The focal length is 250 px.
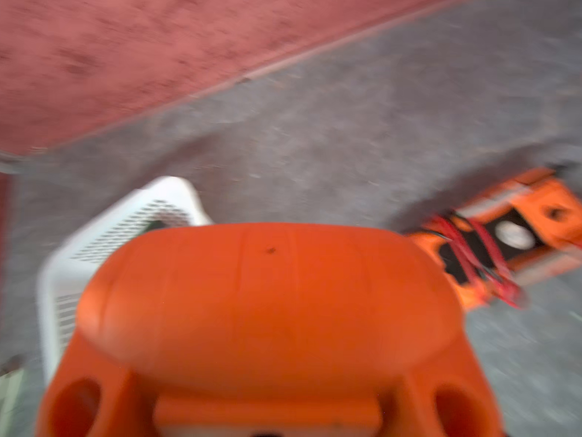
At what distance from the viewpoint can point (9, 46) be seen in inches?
12.07

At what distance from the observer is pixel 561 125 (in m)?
0.28

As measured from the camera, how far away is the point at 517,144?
28.9cm

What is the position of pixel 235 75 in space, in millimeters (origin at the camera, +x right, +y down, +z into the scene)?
(-93, -223, 403)

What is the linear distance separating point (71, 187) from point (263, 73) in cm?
46.3

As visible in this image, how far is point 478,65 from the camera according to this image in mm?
309

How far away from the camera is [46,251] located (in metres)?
0.48

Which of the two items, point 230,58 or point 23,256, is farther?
point 23,256

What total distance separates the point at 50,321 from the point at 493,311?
0.53 metres

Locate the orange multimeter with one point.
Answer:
[263,302]

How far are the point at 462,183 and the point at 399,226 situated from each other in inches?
3.13

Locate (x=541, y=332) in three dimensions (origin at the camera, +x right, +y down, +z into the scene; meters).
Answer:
(0.239, 0.102, 0.265)

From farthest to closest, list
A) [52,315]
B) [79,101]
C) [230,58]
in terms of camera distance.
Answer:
[79,101] > [230,58] > [52,315]

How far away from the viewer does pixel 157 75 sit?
1.311 ft

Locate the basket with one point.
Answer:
[132,229]

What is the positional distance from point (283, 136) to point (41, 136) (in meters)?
0.59

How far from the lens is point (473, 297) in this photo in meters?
0.24

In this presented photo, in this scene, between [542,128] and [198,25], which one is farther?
[198,25]

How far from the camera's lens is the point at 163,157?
0.43 m
